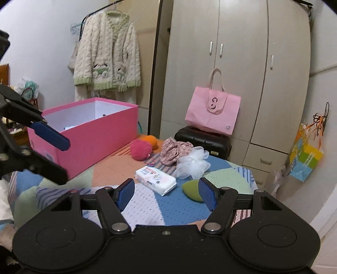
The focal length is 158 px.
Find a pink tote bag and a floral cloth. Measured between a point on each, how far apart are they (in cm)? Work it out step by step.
Pink tote bag: at (213, 112), depth ≈ 94.1 cm
Floral cloth: at (175, 152), depth ≈ 38.6 cm
Offset in the image plane ≈ 35.8 cm
Depth offset = 94.1 - 38.6 = 55.5 cm
Straight-line distance = sqrt(offset in the image plane^2 + depth offset^2) = sqrt(35.8^2 + 55.5^2) = 66.0 cm
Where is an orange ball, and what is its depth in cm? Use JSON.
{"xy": [150, 140], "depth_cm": 43.9}
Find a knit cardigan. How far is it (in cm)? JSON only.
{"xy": [107, 57], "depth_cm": 95.0}
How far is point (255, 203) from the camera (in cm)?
7.1
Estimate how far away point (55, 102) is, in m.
1.280
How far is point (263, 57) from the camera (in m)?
0.764
